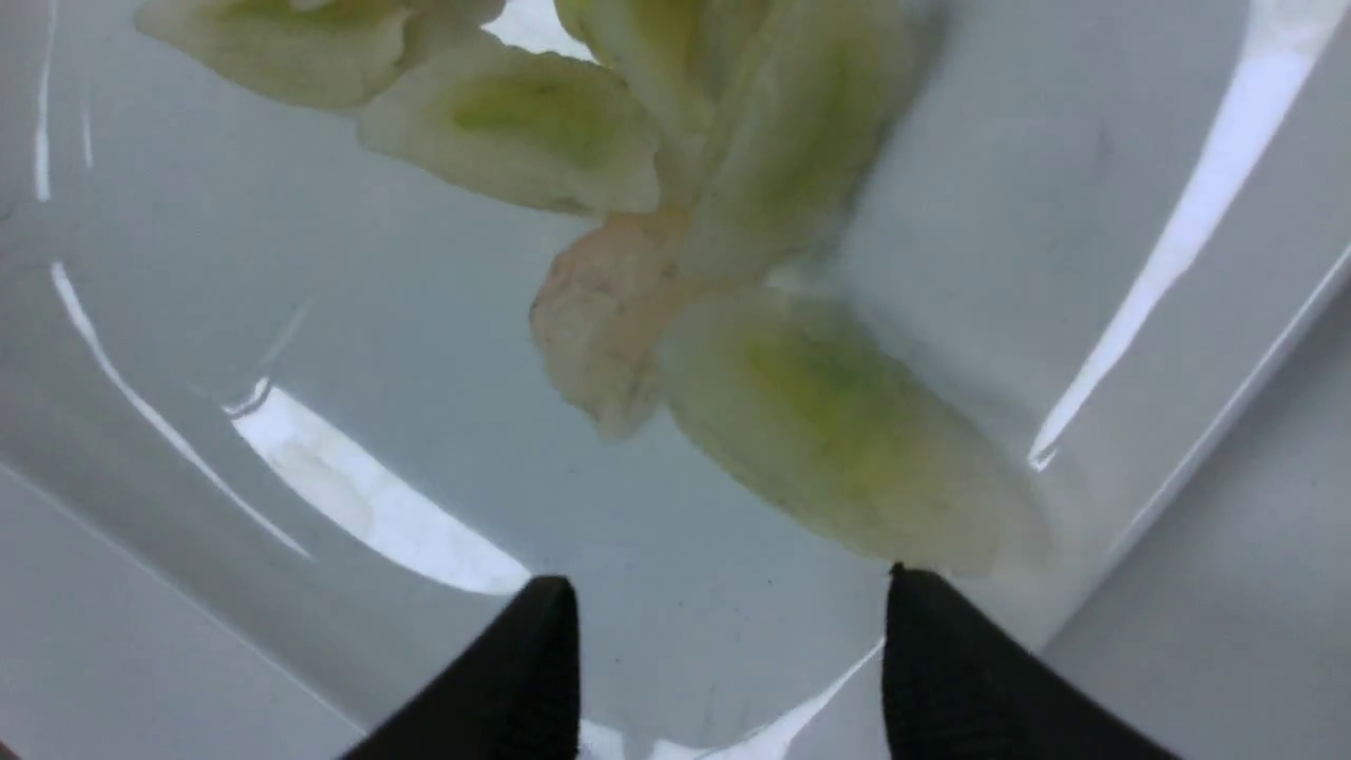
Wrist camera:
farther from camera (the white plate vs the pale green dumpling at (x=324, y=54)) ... The white plate.
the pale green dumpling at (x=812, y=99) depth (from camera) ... 14.7 cm.
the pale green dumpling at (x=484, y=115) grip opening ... 2.6 cm.
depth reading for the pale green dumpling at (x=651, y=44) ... 14.5 cm.
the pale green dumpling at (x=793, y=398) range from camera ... 16.0 cm.
